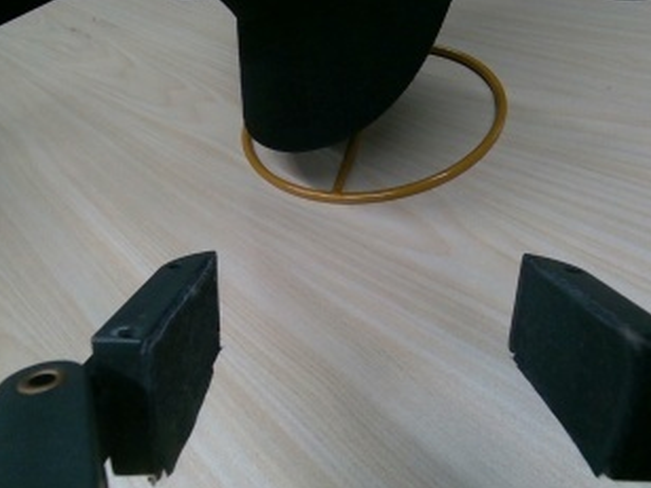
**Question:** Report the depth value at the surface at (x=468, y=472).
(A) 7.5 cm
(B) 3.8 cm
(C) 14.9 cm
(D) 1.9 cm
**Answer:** (C) 14.9 cm

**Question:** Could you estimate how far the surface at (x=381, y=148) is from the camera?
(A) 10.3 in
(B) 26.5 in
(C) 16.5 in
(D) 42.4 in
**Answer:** (A) 10.3 in

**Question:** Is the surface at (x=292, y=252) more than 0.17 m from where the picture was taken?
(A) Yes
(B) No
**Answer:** (A) Yes

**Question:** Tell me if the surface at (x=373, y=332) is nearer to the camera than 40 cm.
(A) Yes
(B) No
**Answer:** (A) Yes

